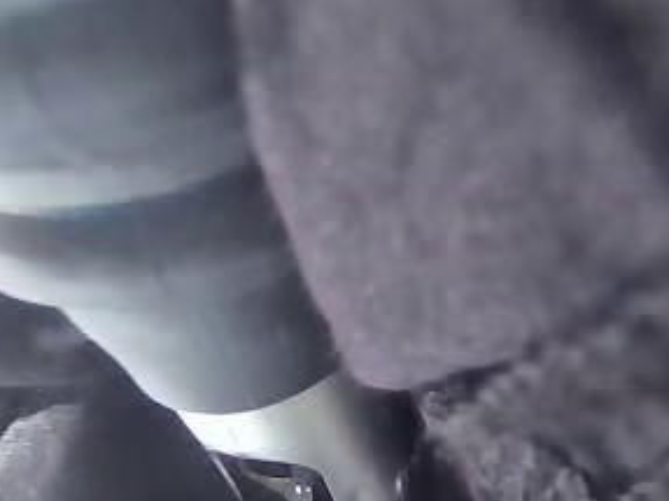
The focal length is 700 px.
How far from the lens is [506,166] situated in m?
0.06

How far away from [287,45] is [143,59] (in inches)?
0.48

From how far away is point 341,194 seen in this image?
0.07m

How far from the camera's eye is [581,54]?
2.06 inches

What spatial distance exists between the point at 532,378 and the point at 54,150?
0.05 m

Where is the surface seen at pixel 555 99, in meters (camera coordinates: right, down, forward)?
(0.017, -0.012, 0.055)

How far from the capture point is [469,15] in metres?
0.05

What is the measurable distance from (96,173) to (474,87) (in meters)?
0.04

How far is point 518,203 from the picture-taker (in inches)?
2.45

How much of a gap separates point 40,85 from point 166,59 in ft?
0.03

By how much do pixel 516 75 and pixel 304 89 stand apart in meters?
0.02

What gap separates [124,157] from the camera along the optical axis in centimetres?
6.8

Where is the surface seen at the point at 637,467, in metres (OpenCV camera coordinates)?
(0.031, 0.022, 0.068)

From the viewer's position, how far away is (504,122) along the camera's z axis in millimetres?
59

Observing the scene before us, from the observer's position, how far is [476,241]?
2.63 inches

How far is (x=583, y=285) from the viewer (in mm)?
63

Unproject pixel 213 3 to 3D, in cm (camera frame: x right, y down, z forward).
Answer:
(-0.9, -1.9, 5.8)
